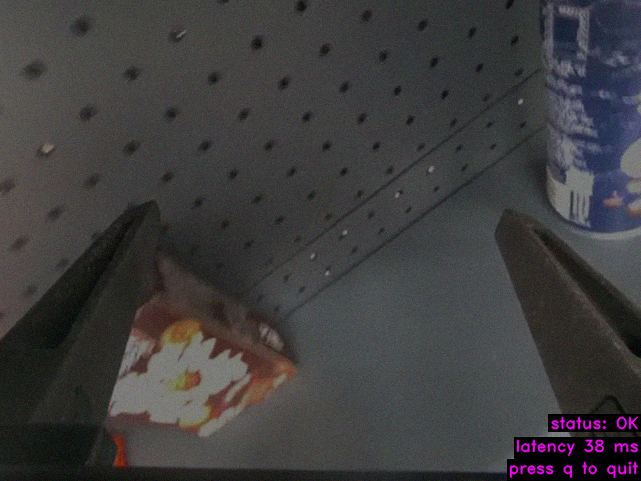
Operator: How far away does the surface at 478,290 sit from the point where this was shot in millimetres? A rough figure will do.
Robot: 296
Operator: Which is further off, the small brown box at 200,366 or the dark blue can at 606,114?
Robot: small brown box
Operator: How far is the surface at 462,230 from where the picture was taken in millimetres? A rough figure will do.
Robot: 321
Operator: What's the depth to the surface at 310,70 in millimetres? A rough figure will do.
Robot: 214
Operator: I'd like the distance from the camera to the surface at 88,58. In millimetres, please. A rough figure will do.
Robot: 164
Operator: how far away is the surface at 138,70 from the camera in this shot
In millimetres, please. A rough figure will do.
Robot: 176
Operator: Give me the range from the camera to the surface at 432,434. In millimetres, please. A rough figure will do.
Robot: 265
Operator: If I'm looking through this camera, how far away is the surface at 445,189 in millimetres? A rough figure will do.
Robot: 329
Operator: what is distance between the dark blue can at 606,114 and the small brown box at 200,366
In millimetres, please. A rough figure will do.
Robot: 240
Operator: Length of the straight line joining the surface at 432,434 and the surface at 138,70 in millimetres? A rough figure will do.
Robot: 253
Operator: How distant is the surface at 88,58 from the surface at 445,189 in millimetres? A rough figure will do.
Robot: 248
